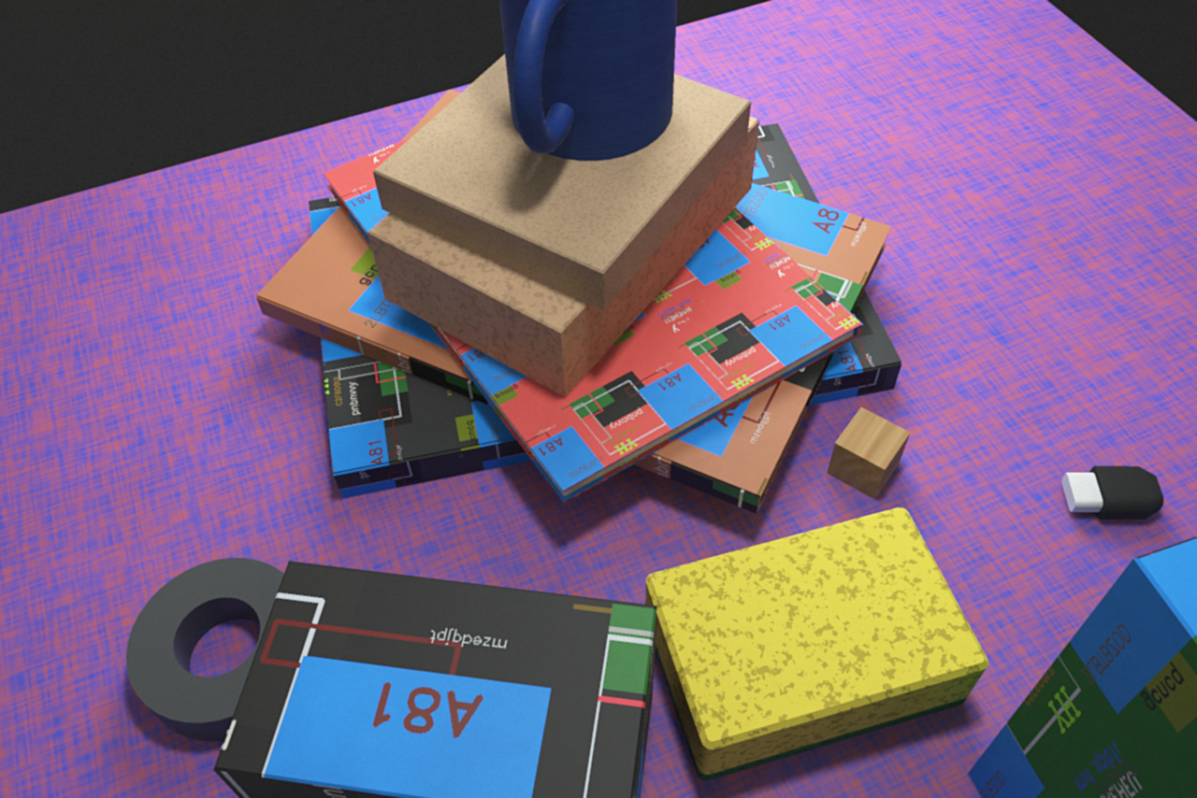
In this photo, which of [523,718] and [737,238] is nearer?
[523,718]

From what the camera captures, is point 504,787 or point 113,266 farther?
point 113,266

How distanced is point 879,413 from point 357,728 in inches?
10.62

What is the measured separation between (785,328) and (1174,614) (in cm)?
23.0

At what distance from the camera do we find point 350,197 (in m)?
0.51

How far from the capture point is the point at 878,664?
1.210 feet

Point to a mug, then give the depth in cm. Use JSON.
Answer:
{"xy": [589, 74], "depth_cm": 39.5}

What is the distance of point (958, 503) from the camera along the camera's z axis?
448mm

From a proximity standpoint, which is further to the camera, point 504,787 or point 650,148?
point 650,148

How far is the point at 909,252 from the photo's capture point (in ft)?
1.76

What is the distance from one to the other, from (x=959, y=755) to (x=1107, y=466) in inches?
5.57

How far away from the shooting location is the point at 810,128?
0.60m

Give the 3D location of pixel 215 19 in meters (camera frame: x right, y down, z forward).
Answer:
(-0.812, -0.806, 2.265)

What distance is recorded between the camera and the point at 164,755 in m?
0.39

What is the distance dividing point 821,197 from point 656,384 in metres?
0.19

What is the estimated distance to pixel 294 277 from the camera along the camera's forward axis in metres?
0.49

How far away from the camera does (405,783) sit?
0.31 metres

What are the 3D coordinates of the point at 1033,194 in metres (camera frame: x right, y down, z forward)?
(0.229, -0.107, 0.562)
